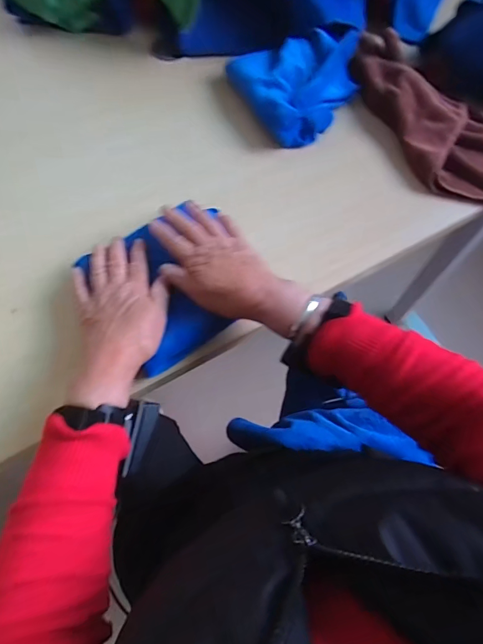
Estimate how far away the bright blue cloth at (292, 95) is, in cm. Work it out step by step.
Endpoints: (232, 86), (356, 86)
Real size ~ 18.6 cm
Size in pixels = 356 - 232 = 124 px
Focal length ~ 370 px
Distance from the camera = focal length * real size / size in pixels = 370 * 18.6 / 124 = 55.5 cm
